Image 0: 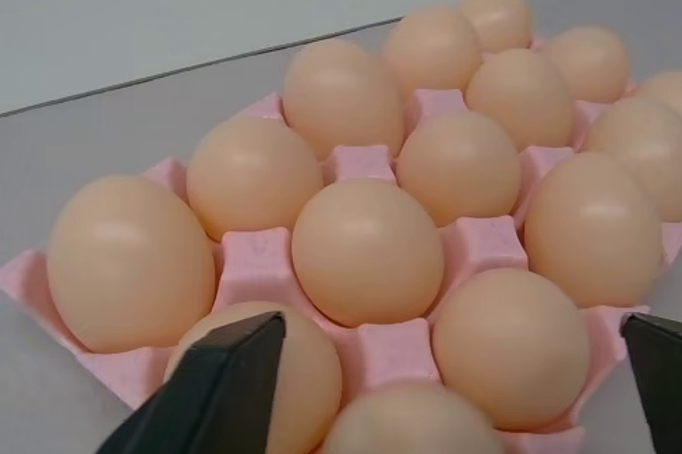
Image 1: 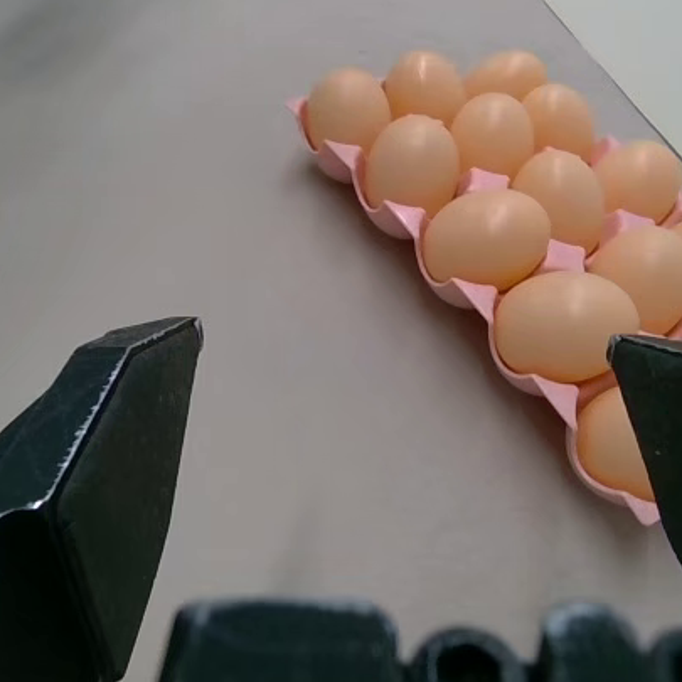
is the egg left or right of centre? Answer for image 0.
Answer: left
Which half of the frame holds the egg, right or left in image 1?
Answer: right
